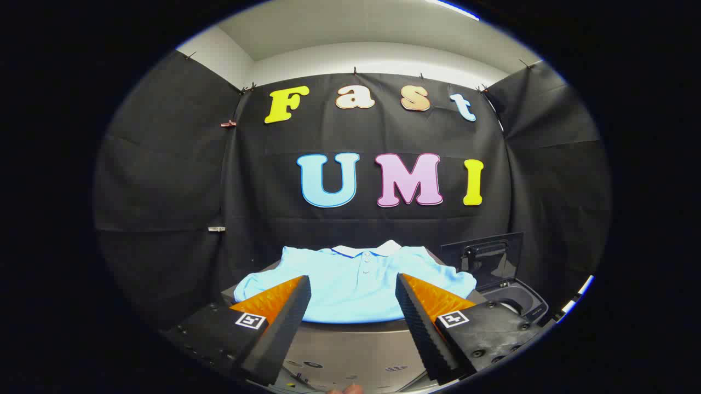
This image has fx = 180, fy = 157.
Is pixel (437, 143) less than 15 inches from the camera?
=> Nope
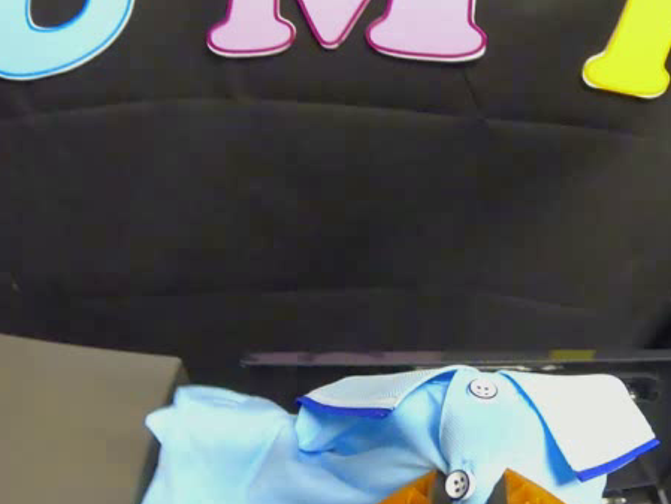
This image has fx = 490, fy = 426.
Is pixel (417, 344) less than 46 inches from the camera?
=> Yep
